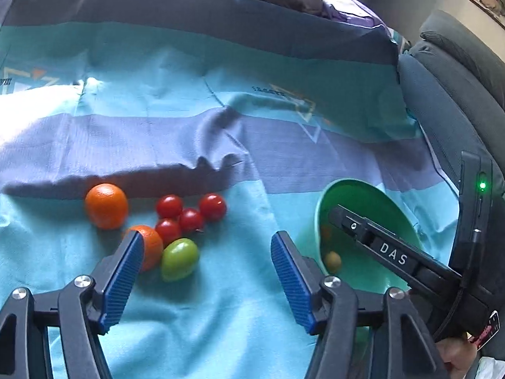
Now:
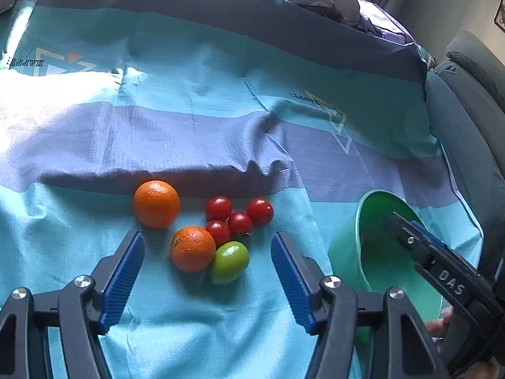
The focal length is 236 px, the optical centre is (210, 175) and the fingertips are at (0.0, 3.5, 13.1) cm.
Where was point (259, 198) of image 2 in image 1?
[210, 194]
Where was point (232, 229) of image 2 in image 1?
[183, 226]
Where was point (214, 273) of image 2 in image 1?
[163, 271]
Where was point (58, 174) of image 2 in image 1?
[19, 184]
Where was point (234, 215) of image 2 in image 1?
[184, 212]
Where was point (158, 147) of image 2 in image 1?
[111, 152]
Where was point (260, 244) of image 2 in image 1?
[216, 240]
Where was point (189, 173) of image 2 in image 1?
[137, 174]
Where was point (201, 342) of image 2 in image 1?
[155, 340]
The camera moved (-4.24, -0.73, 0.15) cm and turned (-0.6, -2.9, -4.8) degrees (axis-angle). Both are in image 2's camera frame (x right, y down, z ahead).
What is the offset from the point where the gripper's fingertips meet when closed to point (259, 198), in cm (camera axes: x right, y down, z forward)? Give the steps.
Same point in image 1: (210, 194)
Lens distortion: small
With the camera's turn undone = (210, 194) rotated by (0.6, 2.9, 4.8) degrees = (220, 192)
Disparity in x = 220 − 259 = -39 px
Pixels from centre = 220 − 210 = 10 px
Depth = (focal length × move right − pixels from centre × move ahead) / disparity = (236 × (-4.24) − 10 × 0.15) / (-39) = (-1000.64 − 1.5) / (-39) = -1002.14 / (-39) = 25.7 cm
Right of the camera = (x − centre x) × depth / focal length = (259 − 210) × 25.7 / 236 = 5.3 cm
Down from the camera = (y − centre y) × depth / focal length = (198 − 175) × 25.7 / 236 = 2.5 cm
From the fingertips = (right, down, depth) − fingertips = (5.3, 2.5, 25.7) − (0.0, 3.5, 13.1) = (5.3, -1.0, 12.6) cm
Between the fingers? no
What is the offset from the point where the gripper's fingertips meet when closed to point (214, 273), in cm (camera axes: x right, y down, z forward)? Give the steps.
Same point in image 1: (163, 271)
Lens distortion: too large to triangulate
Depth by eye ≈ 19.5 cm
Right of the camera ≈ 0.3 cm
Down from the camera ≈ 8.7 cm
From the fingertips = (right, down, depth) − fingertips = (0.3, 8.7, 19.5) − (0.0, 3.5, 13.1) = (0.3, 5.2, 6.4) cm
Between the fingers? no
